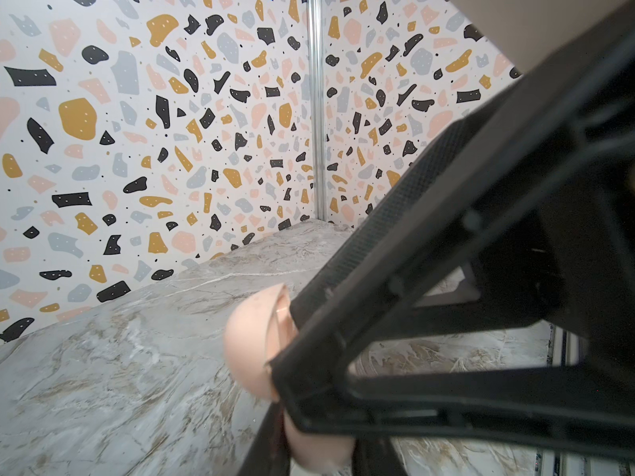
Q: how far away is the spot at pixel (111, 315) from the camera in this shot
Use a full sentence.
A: Judging by eye, the spot at pixel (111, 315) is 0.516 m from the camera.
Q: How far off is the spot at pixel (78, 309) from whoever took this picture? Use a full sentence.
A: Seen from the camera, the spot at pixel (78, 309) lies at a depth of 0.545 m.
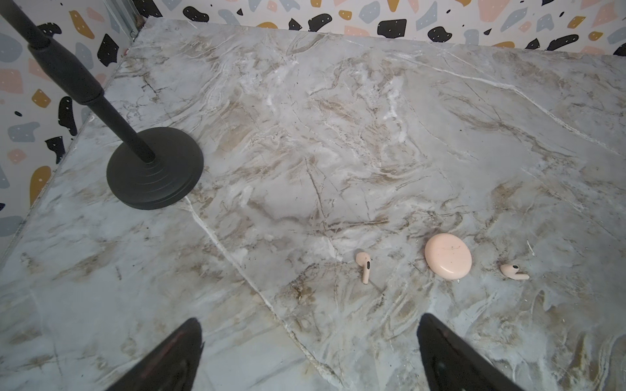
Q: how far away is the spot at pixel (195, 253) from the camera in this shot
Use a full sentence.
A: Judging by eye, the spot at pixel (195, 253) is 0.258 m from the camera.
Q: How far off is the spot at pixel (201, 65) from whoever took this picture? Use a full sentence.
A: Seen from the camera, the spot at pixel (201, 65) lies at a depth of 0.386 m.
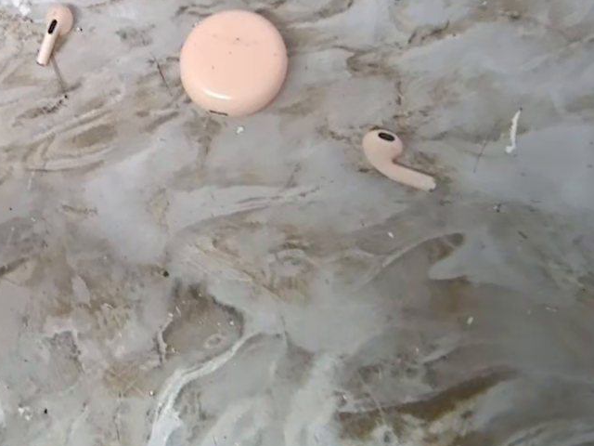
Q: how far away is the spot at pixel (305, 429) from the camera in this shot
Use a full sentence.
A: Judging by eye, the spot at pixel (305, 429) is 0.281 m from the camera.
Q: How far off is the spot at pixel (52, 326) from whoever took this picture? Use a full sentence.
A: Seen from the camera, the spot at pixel (52, 326) lies at a depth of 0.283 m.
